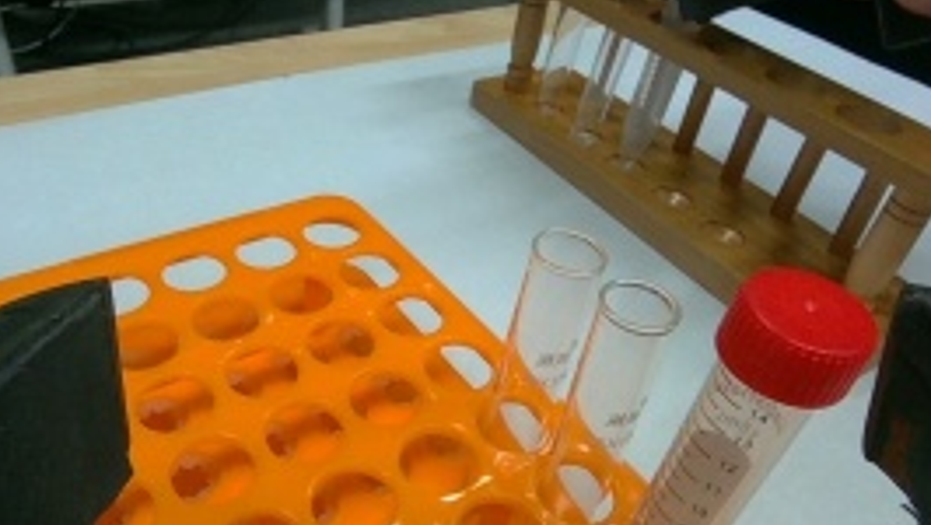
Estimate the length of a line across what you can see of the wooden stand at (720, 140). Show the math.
Real size: about 9.0 cm
Endpoints: (665, 256), (764, 51)
Apparent size = sqrt((764 - 665)^2 + (256 - 51)^2) = 228 px
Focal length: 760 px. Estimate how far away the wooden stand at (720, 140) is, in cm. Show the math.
Distance = focal length * real size / apparent size = 760 * 9.0 / 228 = 30.0 cm
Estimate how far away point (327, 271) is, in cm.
22.5
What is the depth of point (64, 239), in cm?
30.0
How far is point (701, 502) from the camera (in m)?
0.13
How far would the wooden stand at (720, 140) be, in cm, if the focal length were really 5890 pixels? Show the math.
Distance = focal length * real size / apparent size = 5890 * 9.0 / 228 = 232.5 cm
